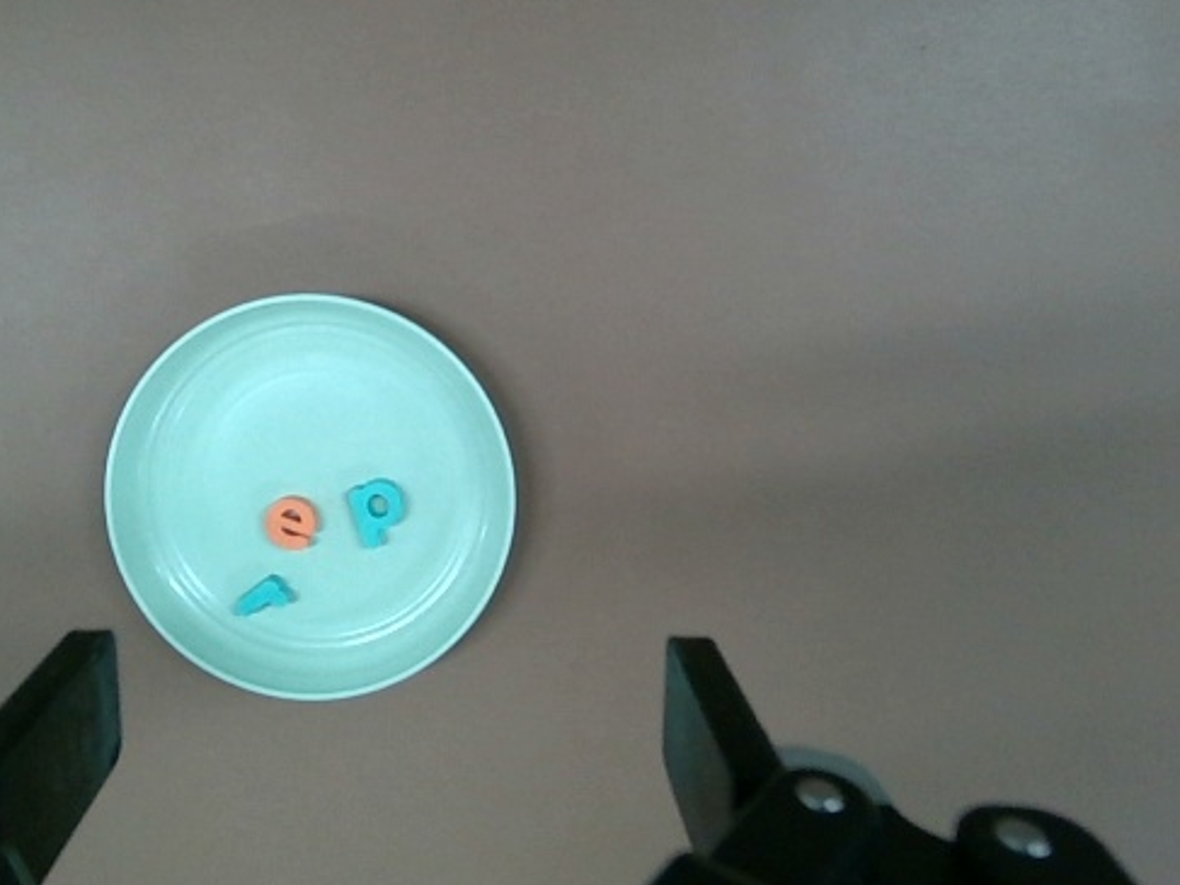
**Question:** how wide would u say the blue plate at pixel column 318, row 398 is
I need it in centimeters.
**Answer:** 19.9 centimeters

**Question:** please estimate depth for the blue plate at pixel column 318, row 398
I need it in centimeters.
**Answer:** 46.9 centimeters

